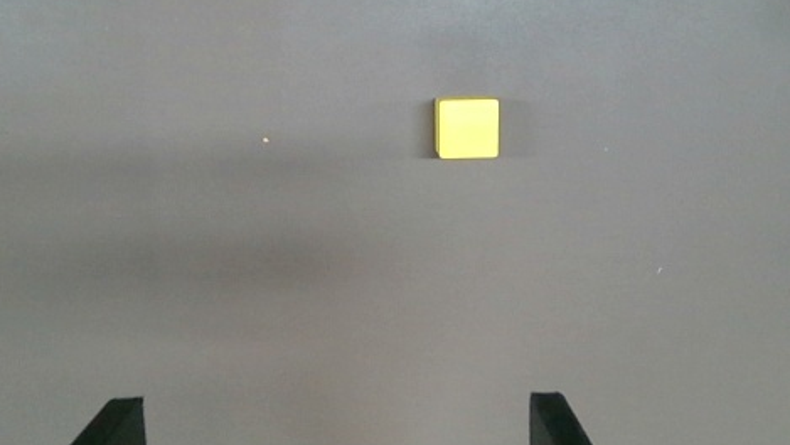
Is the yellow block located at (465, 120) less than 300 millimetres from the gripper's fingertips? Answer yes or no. No.
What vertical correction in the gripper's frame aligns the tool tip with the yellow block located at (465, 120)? 56 millimetres up.
